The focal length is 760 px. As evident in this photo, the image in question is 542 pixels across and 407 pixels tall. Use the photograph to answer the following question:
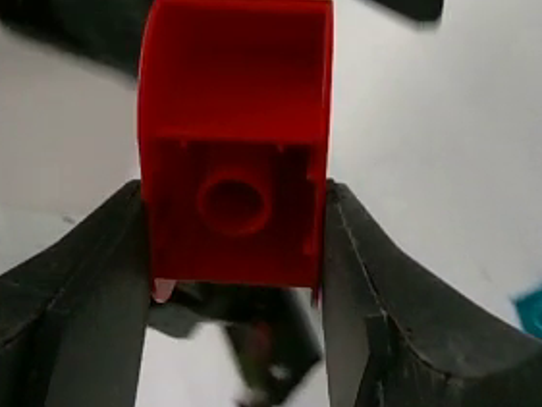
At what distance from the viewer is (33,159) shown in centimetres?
89.2

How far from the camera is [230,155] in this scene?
5.08 inches

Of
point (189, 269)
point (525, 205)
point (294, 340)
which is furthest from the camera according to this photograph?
point (294, 340)

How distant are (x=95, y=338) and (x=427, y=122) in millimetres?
461

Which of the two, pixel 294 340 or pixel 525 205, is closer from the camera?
pixel 525 205

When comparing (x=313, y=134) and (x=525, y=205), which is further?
(x=525, y=205)

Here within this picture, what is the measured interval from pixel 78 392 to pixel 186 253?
0.053 m

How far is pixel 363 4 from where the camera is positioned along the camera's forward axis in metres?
0.605

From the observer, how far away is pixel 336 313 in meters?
0.113

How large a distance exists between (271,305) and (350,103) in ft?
0.604

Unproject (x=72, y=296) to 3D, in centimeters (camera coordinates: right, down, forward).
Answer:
(-2.3, 1.1, 9.0)

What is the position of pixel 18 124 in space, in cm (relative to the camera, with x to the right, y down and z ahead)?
(-28.6, -9.0, 85.0)

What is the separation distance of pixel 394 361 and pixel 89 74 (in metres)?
0.806

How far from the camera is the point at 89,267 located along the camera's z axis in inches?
3.91

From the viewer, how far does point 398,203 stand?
553 mm

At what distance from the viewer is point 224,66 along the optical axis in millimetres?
128

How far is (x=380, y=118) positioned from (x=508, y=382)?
0.541 metres

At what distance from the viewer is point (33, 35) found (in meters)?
0.213

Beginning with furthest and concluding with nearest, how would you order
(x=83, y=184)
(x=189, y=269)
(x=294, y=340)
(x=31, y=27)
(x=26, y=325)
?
(x=83, y=184), (x=294, y=340), (x=31, y=27), (x=189, y=269), (x=26, y=325)

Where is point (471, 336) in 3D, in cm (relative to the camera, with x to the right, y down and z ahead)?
(2.0, 1.3, 7.6)

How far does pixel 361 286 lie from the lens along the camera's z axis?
0.307 feet
